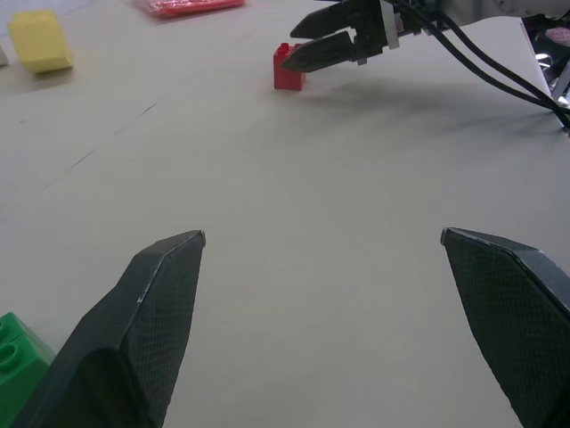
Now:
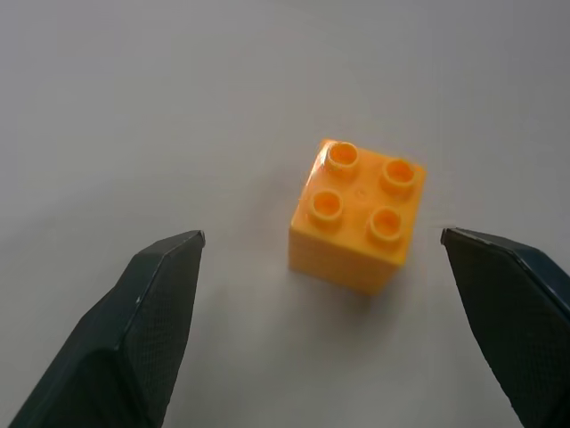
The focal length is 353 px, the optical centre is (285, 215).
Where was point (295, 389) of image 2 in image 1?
out of view
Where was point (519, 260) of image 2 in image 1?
on the gripper
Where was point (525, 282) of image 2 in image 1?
on the gripper
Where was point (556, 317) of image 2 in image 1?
on the gripper
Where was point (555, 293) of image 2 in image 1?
on the gripper
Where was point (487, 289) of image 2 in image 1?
on the gripper
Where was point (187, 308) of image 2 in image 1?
on the gripper
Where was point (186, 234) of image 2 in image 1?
on the gripper
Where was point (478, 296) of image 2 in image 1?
on the gripper
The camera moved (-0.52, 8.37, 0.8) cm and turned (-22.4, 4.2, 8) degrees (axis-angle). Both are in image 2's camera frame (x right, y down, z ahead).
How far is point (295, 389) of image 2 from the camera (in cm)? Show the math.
Match in image 1: out of view, so can't triangulate
Depth ~ 9.8 cm
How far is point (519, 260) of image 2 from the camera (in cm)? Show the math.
Match in image 1: it moves with the camera, so can't triangulate
Depth ~ 6.9 cm
